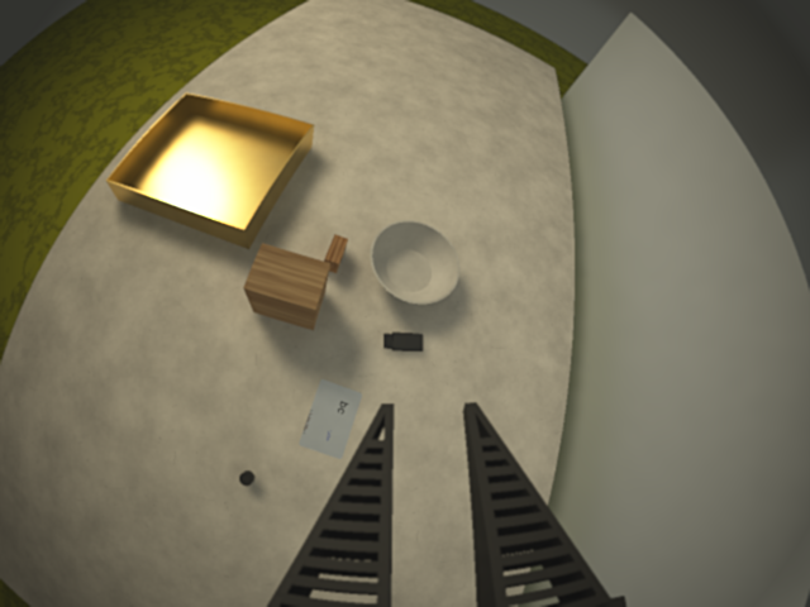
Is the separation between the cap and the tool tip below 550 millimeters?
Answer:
yes
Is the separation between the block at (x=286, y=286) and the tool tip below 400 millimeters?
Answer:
yes
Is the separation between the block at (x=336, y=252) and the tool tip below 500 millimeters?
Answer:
yes
